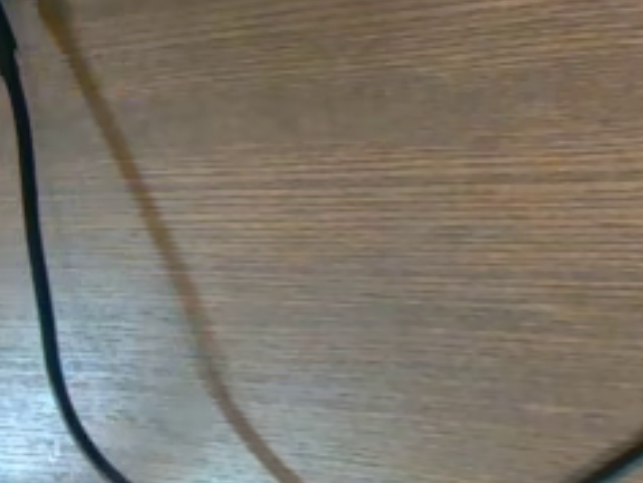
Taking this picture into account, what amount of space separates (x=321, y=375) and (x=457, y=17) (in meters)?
0.113

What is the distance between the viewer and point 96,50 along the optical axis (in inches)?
11.04

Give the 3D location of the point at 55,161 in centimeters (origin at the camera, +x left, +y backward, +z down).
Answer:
(8.8, -29.8, -2.7)

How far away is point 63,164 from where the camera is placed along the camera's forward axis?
0.974 feet

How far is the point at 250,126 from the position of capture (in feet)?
0.857

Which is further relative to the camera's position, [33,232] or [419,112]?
[33,232]

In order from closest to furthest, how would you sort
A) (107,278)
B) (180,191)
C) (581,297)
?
(581,297)
(180,191)
(107,278)

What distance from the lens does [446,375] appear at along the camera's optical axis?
25.0cm

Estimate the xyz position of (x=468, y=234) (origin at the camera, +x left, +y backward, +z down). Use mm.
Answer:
(-40, -237, -2)

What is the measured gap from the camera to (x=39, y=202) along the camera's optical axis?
0.305 meters

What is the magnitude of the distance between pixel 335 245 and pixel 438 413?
0.187ft

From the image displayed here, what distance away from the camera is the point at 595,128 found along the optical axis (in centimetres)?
21.6

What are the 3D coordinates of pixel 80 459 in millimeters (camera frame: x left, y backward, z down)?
(87, -324, 79)

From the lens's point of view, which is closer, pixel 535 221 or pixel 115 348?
pixel 535 221

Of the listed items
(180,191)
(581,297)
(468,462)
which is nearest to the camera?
(581,297)

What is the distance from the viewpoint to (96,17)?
278mm

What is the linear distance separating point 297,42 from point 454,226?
0.223 ft

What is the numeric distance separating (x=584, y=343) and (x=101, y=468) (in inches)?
7.10

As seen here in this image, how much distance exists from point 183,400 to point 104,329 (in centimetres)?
3.7

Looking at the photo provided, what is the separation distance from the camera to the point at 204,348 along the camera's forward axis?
28.7 centimetres

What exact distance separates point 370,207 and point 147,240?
80 millimetres

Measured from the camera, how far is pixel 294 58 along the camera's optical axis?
25.0 cm

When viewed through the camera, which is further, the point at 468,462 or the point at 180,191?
the point at 180,191
